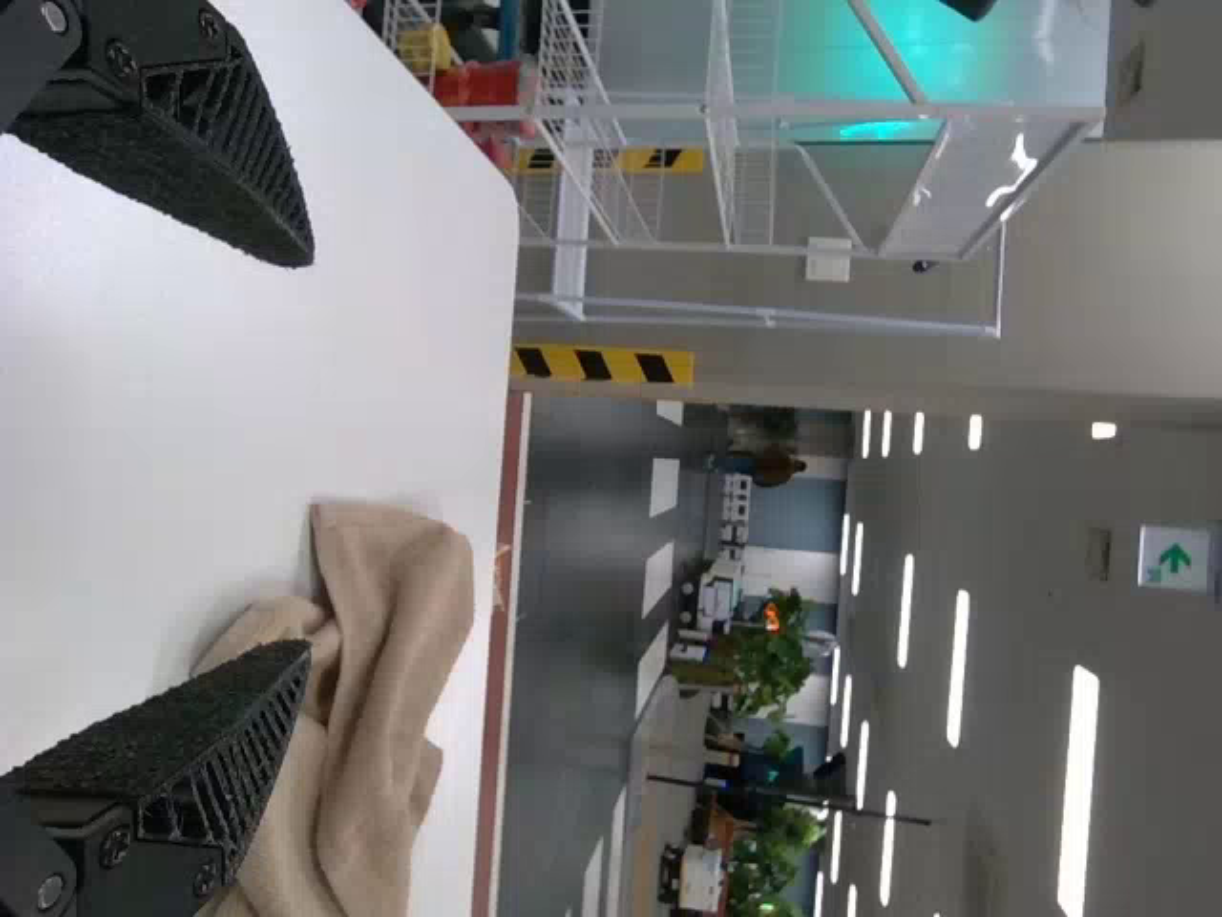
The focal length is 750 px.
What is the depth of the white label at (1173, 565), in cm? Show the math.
Actual span ≈ 22.6 cm
Edges: (1172, 589), (1176, 528)
Span in pixels = √((1176 - 1172)² + (589 - 528)²) = 61 px
Distance = focal length × actual span / span in pixels = 750 × 22.6 / 61 = 277.9 cm
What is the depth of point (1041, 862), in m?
4.19
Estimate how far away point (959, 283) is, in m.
2.04
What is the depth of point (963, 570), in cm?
625.4
